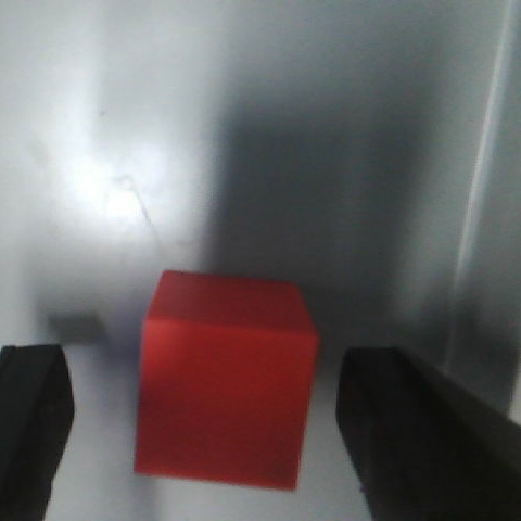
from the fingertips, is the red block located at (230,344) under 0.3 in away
nope
